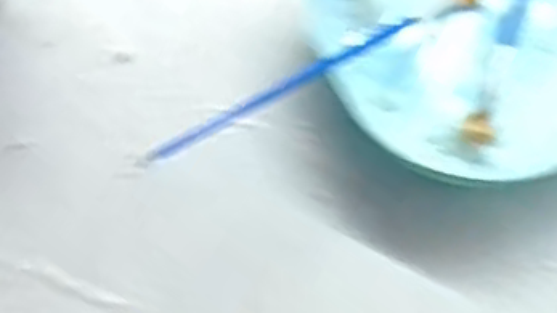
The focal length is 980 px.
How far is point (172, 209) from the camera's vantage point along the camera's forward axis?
1.142ft

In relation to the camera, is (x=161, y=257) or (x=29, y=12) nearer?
(x=161, y=257)

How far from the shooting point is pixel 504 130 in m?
0.361

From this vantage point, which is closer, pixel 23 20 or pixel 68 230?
pixel 68 230

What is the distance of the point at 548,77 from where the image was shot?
14.71 inches

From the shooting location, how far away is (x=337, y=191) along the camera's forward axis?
1.156 feet

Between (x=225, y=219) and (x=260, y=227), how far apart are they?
0.013 m

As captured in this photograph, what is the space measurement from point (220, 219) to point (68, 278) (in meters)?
0.057

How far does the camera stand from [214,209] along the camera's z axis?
34.8cm

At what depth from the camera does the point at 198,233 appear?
0.344 metres

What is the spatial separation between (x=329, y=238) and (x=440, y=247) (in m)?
0.038

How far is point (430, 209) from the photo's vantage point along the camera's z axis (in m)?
0.349

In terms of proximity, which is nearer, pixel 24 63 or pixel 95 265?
pixel 95 265

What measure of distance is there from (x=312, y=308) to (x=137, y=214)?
0.071 m

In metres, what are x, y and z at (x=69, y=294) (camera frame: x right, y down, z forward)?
(-0.071, 0.047, 0.331)

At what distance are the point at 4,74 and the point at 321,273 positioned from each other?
0.147 m

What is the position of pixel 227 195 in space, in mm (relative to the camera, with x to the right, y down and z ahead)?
(-18, 14, 350)

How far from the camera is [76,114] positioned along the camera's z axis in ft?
1.208

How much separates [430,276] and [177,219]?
0.296 feet

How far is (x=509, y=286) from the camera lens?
1.098 feet

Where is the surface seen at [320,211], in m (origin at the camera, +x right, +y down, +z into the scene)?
(0.015, 0.019, 0.349)
